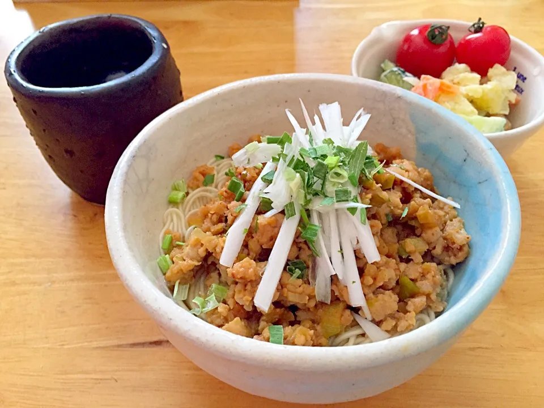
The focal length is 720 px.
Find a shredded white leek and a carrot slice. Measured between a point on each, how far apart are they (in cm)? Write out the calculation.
Shredded white leek: at (276, 261), depth ≈ 25.1 cm
Carrot slice: at (433, 87), depth ≈ 34.1 cm
Gap in the image plane ≈ 10.7 cm
Depth gap = 34.1 - 25.1 = 9.0 cm
Distance = √(gap in the image plane² + depth gap²) = √(10.7² + 9.0²) = 14.0 cm
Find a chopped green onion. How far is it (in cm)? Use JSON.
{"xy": [357, 162], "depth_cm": 26.1}
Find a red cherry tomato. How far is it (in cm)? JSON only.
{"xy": [426, 51], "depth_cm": 36.5}
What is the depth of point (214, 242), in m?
0.265
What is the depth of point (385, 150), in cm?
30.3
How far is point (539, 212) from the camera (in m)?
0.320
